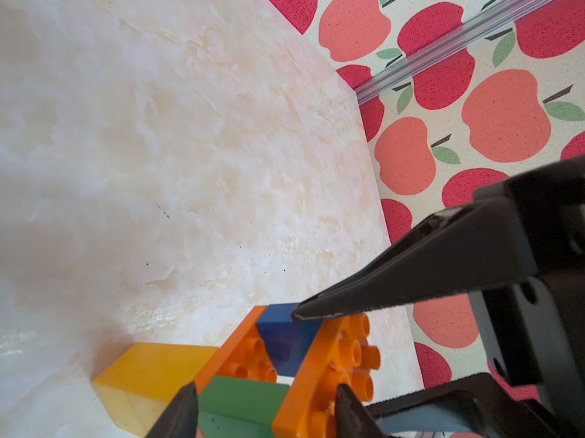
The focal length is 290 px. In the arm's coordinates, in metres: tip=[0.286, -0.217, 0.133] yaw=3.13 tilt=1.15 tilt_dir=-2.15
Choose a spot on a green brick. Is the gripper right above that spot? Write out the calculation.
Green brick: at (242, 404)
Spot straight below the gripper: (265, 396)
Error right in the image ≈ -0.004 m
Error up in the image ≈ -0.002 m
Image right, in the arm's axes = (cos(yaw), sin(yaw)) = (cos(3.13), sin(3.13)) = (-1.000, 0.012)
Image up, in the arm's axes = (-sin(yaw), cos(yaw)) = (-0.012, -1.000)
Move = error right × image right + error up × image up = -0.004 × (-1.000, 0.012) + (-0.002) × (-0.012, -1.000) = (0.004, 0.002) m
Target = tip + move = (0.286, -0.217) + (0.004, 0.002) = (0.290, -0.215) m
Distance to move = √(0.004² + 0.002²) = 0.004 m
Lined up (within 0.02 m)? 0.004 < 0.02, so yes
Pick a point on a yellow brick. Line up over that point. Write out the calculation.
Yellow brick: at (146, 373)
Spot straight below the gripper: (265, 396)
Error right in the image ≈ 0.004 m
Error up in the image ≈ 0.006 m
Image right, in the arm's axes = (cos(yaw), sin(yaw)) = (cos(3.13), sin(3.13)) = (-1.000, 0.012)
Image up, in the arm's axes = (-sin(yaw), cos(yaw)) = (-0.012, -1.000)
Move = error right × image right + error up × image up = 0.004 × (-1.000, 0.012) + 0.006 × (-0.012, -1.000) = (-0.004, -0.006) m
Target = tip + move = (0.286, -0.217) + (-0.004, -0.006) = (0.282, -0.223) m
Distance to move = √((-0.004)² + (-0.006)²) = 0.007 m
Already lined up (within 0.02 m)? 0.007 < 0.02, so yes
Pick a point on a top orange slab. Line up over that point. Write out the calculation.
Top orange slab: at (318, 373)
Spot straight below the gripper: (265, 396)
Error right in the image ≈ 0.008 m
Error up in the image ≈ 0.007 m
Image right, in the arm's axes = (cos(yaw), sin(yaw)) = (cos(3.13), sin(3.13)) = (-1.000, 0.012)
Image up, in the arm's axes = (-sin(yaw), cos(yaw)) = (-0.012, -1.000)
Move = error right × image right + error up × image up = 0.008 × (-1.000, 0.012) + 0.007 × (-0.012, -1.000) = (-0.008, -0.007) m
Target = tip + move = (0.286, -0.217) + (-0.008, -0.007) = (0.278, -0.224) m
Distance to move = √((-0.008)² + (-0.007)²) = 0.011 m
Already lined up (within 0.02 m)? 0.011 < 0.02, so yes
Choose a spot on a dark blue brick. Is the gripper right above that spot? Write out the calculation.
Dark blue brick: at (283, 344)
Spot straight below the gripper: (265, 396)
Error right in the image ≈ 0.030 m
Error up in the image ≈ 0.017 m
Image right, in the arm's axes = (cos(yaw), sin(yaw)) = (cos(3.13), sin(3.13)) = (-1.000, 0.012)
Image up, in the arm's axes = (-sin(yaw), cos(yaw)) = (-0.012, -1.000)
Move = error right × image right + error up × image up = 0.030 × (-1.000, 0.012) + 0.017 × (-0.012, -1.000) = (-0.030, -0.017) m
Target = tip + move = (0.286, -0.217) + (-0.030, -0.017) = (0.256, -0.234) m
Distance to move = √((-0.030)² + (-0.017)²) = 0.034 m
Lined up (within 0.02 m)? 0.034 ≥ 0.02, so no
